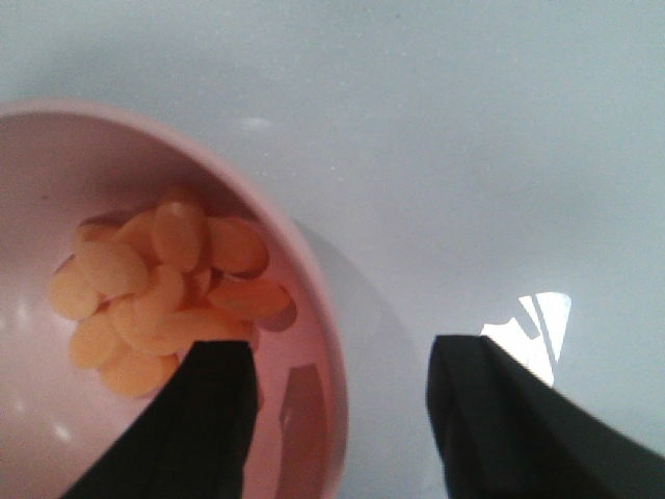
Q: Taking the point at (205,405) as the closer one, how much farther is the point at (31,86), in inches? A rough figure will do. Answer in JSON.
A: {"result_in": 3}
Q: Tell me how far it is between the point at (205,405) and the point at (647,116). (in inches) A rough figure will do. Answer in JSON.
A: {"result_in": 5}
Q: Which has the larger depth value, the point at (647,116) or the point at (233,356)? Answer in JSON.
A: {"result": "point at (647,116)"}
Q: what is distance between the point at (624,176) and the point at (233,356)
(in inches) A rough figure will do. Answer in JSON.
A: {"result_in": 5}
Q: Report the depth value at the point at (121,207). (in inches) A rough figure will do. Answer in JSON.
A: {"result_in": 6}
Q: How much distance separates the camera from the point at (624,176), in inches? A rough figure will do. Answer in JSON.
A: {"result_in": 6}
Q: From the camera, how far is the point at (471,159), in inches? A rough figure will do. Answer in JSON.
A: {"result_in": 6}
